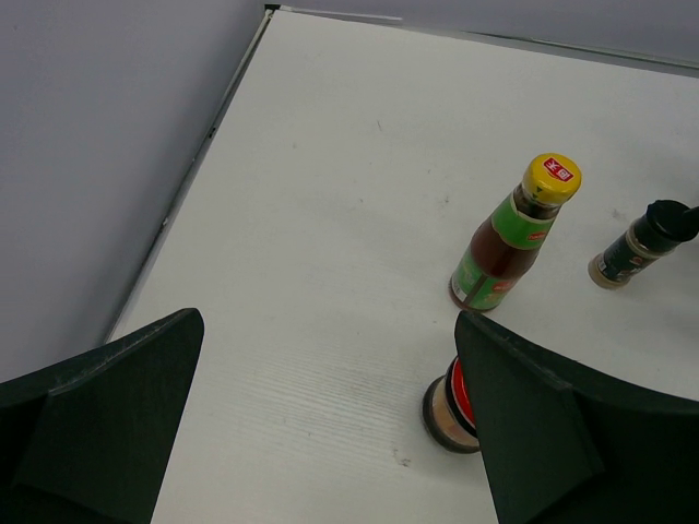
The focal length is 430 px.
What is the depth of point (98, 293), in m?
0.432
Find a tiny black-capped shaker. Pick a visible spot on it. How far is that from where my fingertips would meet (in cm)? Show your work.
Where the fingertips would meet: at (328, 318), depth ≈ 14.9 cm
Tiny black-capped shaker: at (668, 224), depth ≈ 34.1 cm
Forward = object depth − fingertip depth = 34.1 − 14.9 = 19.2 cm
Right of the fingertips ≈ 26.8 cm
Down from the fingertips ≈ -5.4 cm
Distance = √(forward² + right² + down²) = √(19.2² + 26.8² + (-5.4)²) = 33.4 cm
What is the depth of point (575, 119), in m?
0.530
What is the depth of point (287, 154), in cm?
50.4
